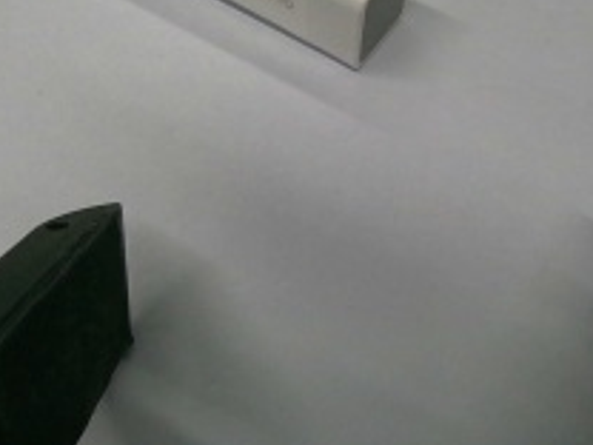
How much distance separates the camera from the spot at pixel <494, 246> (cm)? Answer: 10.8 cm.
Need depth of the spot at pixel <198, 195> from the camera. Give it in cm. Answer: 11.4 cm.
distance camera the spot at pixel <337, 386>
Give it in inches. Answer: 3.9 in.
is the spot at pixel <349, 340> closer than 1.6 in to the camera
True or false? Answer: False.
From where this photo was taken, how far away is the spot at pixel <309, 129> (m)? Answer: 0.120 m.
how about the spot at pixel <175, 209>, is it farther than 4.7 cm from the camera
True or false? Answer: True.
